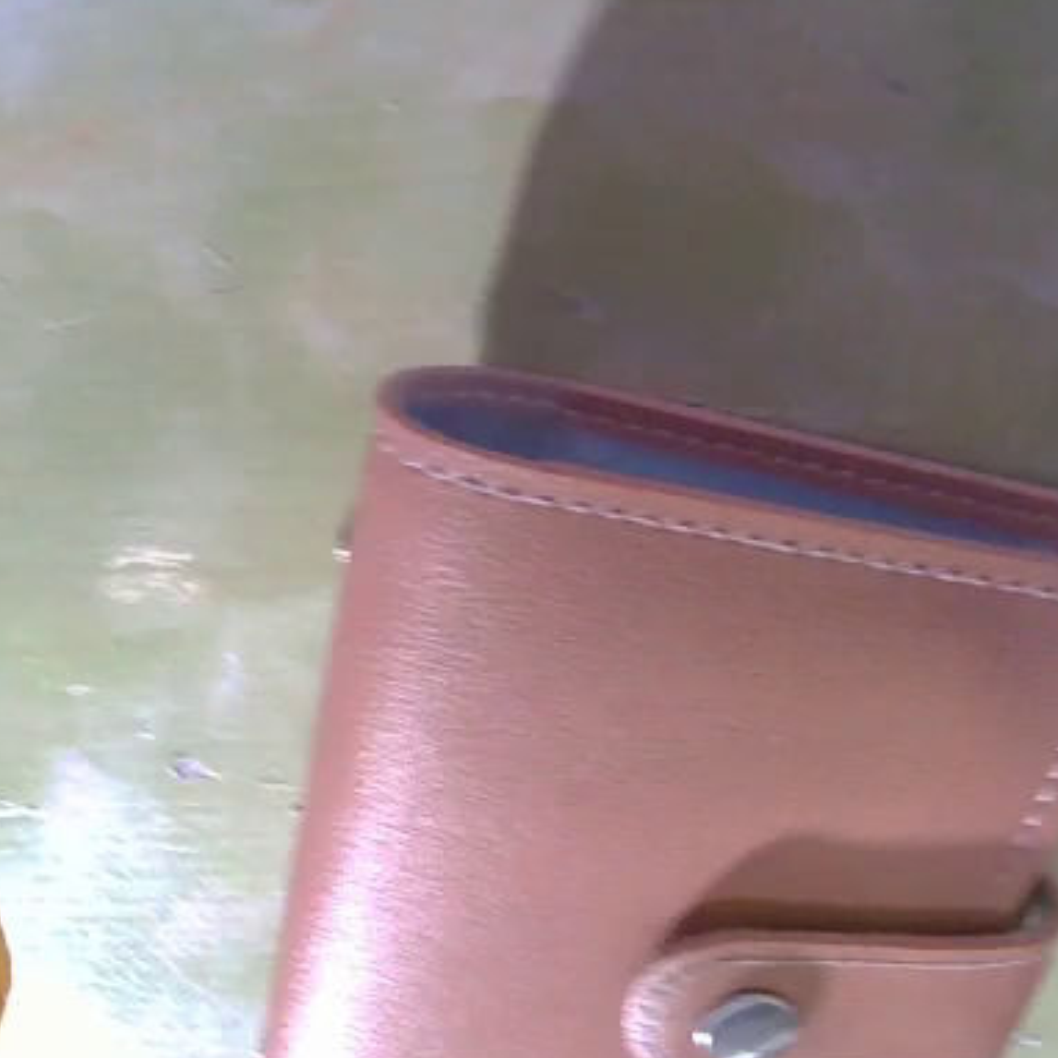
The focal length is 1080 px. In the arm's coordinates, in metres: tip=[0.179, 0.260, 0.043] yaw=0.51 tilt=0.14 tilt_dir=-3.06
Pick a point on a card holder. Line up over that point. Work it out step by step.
Card holder: at (721, 715)
Going straight down, the gripper lands at: (548, 852)
Gap right in the image ≈ 0.016 m
Gap up in the image ≈ 0.014 m
Image right, in the arm's axes = (cos(yaw), sin(yaw)) = (cos(0.51), sin(0.51)) = (0.873, 0.488)
Image up, in the arm's axes = (-sin(yaw), cos(yaw)) = (-0.488, 0.873)
Move = gap right · image right + gap up · image up = 0.016 · (0.873, 0.488) + 0.014 · (-0.488, 0.873) = (0.007, 0.020) m
Goal = tip + move = (0.179, 0.260) + (0.007, 0.020) = (0.186, 0.280) m
Distance to move = √(0.007² + 0.020²) = 0.021 m
Lined up before the move (within 0.02 m)? 0.021 ≥ 0.02, so no
